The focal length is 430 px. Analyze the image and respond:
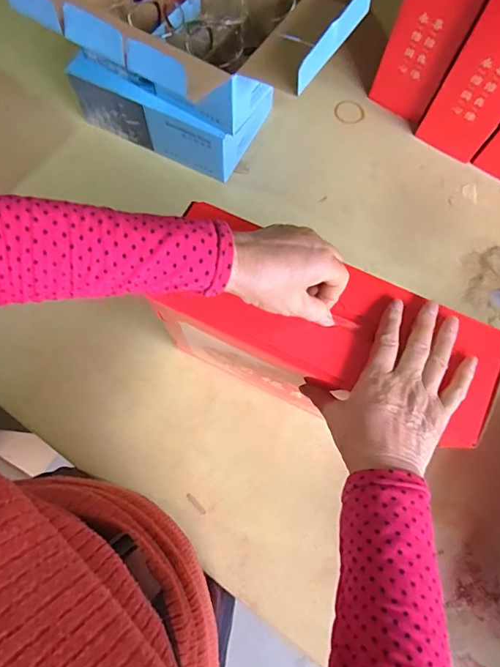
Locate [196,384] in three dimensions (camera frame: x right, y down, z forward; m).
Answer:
(-0.084, 0.079, 0.656)

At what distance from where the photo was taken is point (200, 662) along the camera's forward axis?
14.27 inches

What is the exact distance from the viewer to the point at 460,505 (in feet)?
2.037

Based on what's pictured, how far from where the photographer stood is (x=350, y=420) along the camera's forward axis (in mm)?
373

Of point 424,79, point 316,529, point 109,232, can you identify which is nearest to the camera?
point 109,232

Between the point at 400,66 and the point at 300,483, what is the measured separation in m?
0.701

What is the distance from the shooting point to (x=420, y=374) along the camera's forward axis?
37.2 centimetres

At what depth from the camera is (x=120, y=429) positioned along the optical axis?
2.092 ft

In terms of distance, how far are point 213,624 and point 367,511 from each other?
8.15 inches

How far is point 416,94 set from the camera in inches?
29.26

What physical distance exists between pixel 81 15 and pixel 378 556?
64.6cm

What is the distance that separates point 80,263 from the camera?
0.291m

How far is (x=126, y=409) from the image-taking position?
647 millimetres

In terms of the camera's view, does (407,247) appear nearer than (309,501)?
No

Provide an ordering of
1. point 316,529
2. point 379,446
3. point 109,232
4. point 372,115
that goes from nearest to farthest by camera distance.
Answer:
point 109,232 → point 379,446 → point 316,529 → point 372,115

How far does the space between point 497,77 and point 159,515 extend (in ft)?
2.469

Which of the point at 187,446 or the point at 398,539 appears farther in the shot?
the point at 187,446

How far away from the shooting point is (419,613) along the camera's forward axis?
0.943ft

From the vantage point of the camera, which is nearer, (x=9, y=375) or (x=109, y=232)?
(x=109, y=232)

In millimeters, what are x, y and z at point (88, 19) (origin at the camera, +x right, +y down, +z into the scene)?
(-198, -382, 503)

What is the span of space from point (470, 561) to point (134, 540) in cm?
49.3

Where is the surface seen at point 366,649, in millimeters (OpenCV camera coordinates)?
(74, 203, 281)

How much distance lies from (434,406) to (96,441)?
47.9 cm
